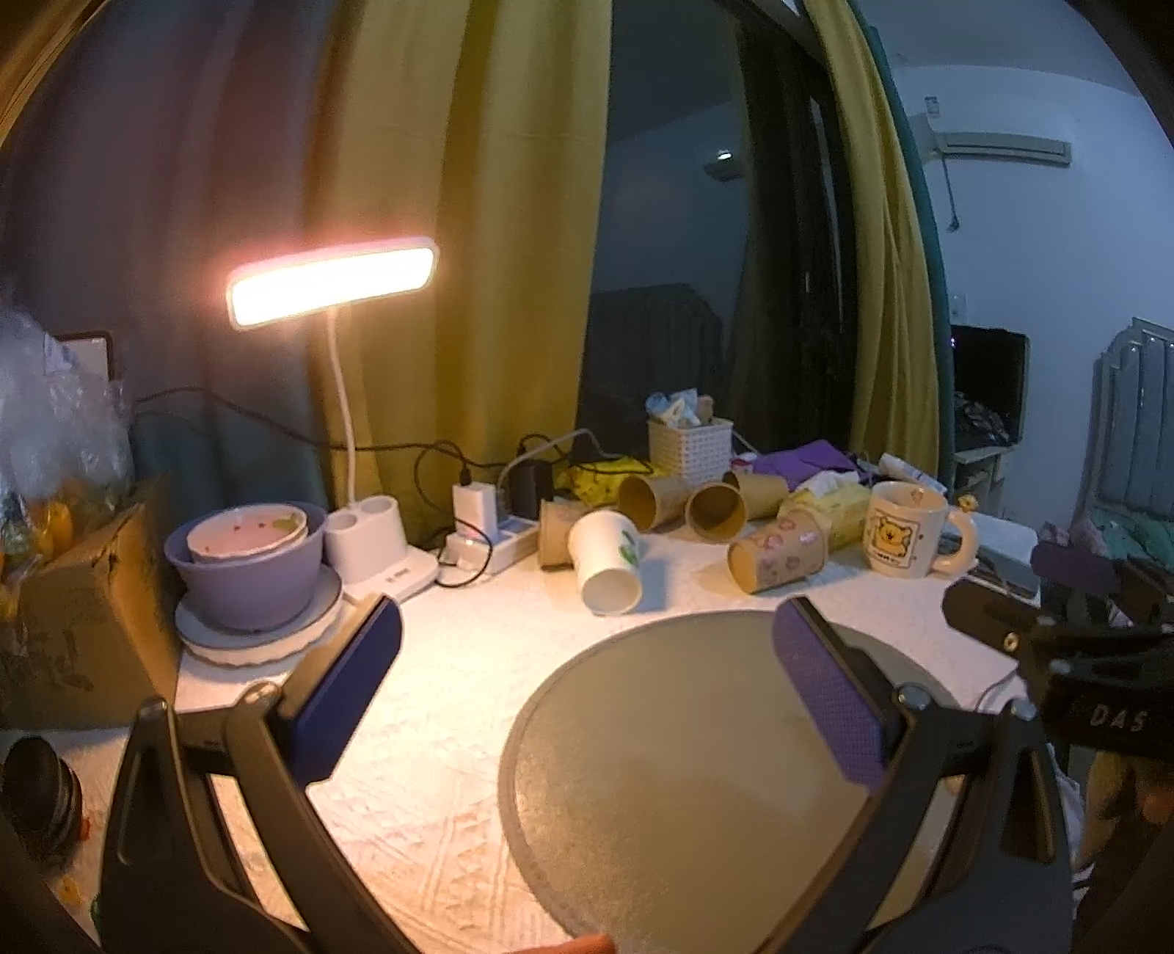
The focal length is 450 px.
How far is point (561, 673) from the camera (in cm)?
30.6
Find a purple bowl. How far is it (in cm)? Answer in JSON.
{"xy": [254, 594], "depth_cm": 27.3}
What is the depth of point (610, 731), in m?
0.248
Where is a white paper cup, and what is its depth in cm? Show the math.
Location: (605, 541)
Edge pixels: (602, 510), (607, 615)
Apparent size = √((607 - 602)² + (615 - 510)²) = 105 px
Real size ≈ 10.0 cm
Distance from the camera = focal length × real size / apparent size = 450 × 10.0 / 105 = 42.9 cm
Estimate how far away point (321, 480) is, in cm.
40.1
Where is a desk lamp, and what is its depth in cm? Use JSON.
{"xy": [368, 551], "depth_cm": 40.9}
